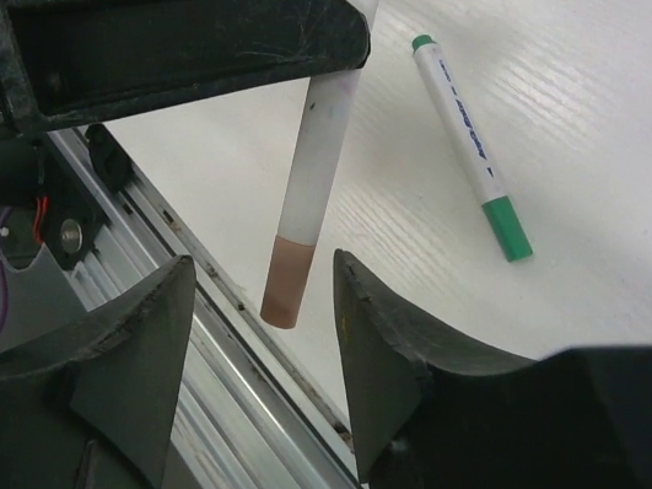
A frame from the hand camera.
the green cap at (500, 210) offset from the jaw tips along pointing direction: 60 millimeters
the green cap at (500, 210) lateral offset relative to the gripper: 109 millimeters to the right
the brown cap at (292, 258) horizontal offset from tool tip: 9 millimeters to the right
